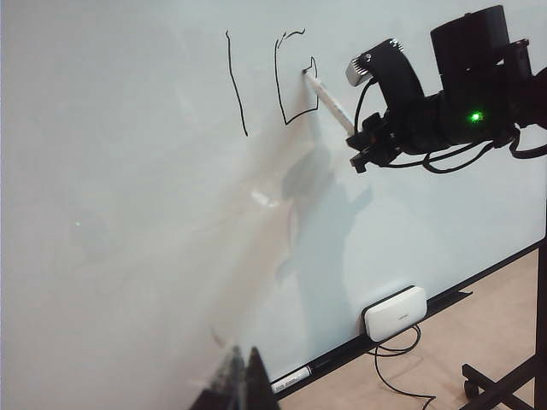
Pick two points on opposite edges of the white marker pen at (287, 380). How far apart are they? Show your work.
True size ≈ 6.9 cm
Edges: (272, 389), (310, 369)
Size in the image = sqrt((310 - 272)^2 + (389 - 369)^2) = 43 px
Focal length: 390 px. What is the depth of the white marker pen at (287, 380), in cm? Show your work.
Depth = focal length * true size / size in the image = 390 * 6.9 / 43 = 62.6 cm
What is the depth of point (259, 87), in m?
0.515
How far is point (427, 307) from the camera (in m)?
0.742
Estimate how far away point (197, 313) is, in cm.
54.7
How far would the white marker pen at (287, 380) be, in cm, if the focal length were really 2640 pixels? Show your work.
Depth = focal length * true size / size in the image = 2640 * 6.9 / 43 = 423.6 cm
